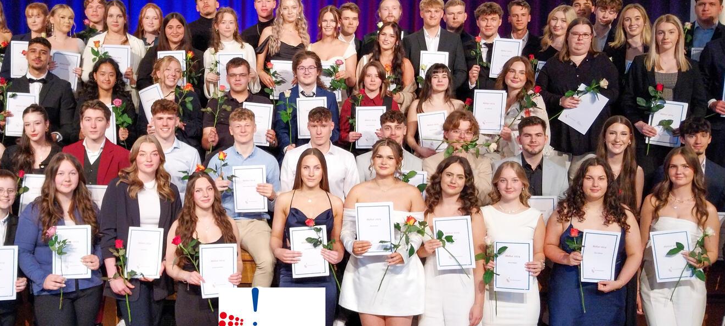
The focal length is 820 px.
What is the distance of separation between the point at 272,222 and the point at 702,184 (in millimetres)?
2491

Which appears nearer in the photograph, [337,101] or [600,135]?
[600,135]

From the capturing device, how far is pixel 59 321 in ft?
14.3

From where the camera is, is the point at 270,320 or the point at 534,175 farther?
the point at 534,175

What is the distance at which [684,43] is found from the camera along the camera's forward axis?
6103 mm

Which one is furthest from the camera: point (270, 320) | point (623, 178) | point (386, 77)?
point (386, 77)

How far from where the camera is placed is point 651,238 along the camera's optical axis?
4.59 metres

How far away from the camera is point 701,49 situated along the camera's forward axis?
6.18 meters

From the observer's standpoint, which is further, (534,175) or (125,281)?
(534,175)

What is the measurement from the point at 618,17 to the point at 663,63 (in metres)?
0.75

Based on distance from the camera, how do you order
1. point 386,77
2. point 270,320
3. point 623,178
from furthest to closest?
point 386,77 → point 623,178 → point 270,320

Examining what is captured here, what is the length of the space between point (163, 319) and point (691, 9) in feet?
17.8

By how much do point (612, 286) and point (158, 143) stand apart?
2.64 metres

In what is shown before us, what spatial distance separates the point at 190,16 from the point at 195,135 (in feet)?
13.0

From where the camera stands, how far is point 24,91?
5732mm

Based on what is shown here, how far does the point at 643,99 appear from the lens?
18.1 feet

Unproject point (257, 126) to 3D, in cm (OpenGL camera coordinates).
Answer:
(-71, 25, -555)

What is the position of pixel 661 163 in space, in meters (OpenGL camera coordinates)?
(1.99, 0.00, -5.66)

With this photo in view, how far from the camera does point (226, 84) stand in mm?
6111

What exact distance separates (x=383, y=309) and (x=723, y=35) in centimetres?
330

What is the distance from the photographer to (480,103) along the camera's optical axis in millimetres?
5534

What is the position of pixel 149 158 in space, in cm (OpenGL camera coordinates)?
(-120, 3, -457)

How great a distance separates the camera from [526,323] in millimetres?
4578
